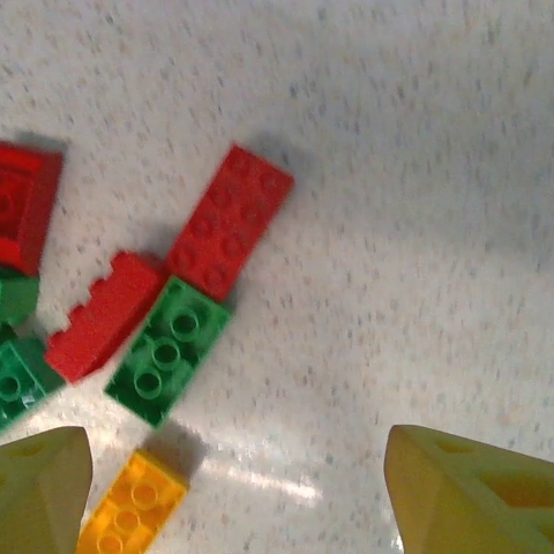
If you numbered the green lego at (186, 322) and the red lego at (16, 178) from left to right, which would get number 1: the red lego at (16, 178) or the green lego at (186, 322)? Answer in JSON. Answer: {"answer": "the red lego"}
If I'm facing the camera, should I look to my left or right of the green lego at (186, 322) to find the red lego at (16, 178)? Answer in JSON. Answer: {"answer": "right"}
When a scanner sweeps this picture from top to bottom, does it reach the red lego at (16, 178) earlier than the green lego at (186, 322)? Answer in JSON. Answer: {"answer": "yes"}
